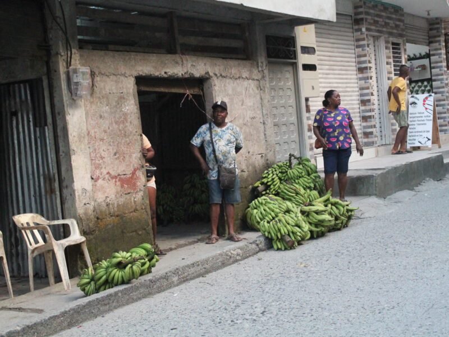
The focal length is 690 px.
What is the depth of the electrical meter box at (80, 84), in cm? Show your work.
Edge pixels: (80, 66), (80, 98)
True size ≈ 34.3 cm
Apparent size = 98 - 66 = 32 px
Depth = focal length · true size / apparent size = 690 · 34.3 / 32 = 739.6 cm
